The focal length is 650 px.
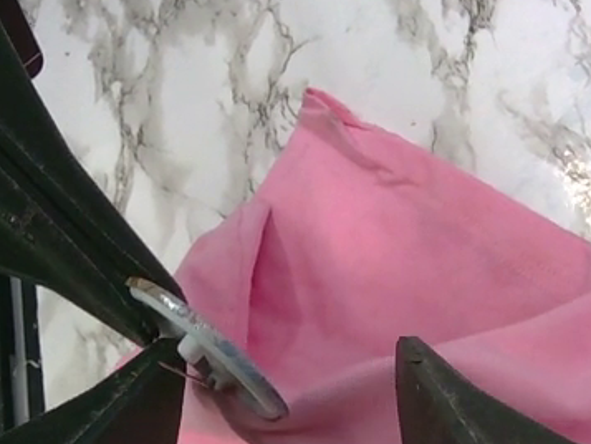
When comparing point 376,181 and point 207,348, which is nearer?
point 207,348

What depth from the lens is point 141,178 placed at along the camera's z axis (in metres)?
0.382

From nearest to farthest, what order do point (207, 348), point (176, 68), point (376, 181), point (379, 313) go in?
point (207, 348), point (379, 313), point (376, 181), point (176, 68)

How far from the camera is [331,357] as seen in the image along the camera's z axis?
0.874 feet

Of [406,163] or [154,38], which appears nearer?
[406,163]

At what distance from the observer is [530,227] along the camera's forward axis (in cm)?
23.9

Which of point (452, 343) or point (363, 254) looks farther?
point (363, 254)

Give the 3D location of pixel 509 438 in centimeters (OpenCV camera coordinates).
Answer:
(2.8, 2.9, 8.4)

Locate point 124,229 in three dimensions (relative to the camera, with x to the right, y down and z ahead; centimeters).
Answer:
(-3.4, 0.2, 13.2)

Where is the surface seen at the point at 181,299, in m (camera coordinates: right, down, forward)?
(-0.025, 0.017, 0.140)

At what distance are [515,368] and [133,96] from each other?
29.3 centimetres

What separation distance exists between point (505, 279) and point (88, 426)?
18.0 centimetres

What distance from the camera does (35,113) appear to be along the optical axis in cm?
12.3

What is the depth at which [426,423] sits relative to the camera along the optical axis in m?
0.105

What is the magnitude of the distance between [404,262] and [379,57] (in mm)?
107

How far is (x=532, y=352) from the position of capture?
0.733 feet

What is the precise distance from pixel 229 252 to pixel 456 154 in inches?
4.52

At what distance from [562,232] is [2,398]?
0.320 metres

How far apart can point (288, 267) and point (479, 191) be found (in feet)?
0.297

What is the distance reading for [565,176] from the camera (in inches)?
9.51

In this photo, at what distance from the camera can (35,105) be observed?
0.123m

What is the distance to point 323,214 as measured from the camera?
0.294 m

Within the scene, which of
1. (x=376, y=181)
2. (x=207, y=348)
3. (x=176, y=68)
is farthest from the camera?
(x=176, y=68)
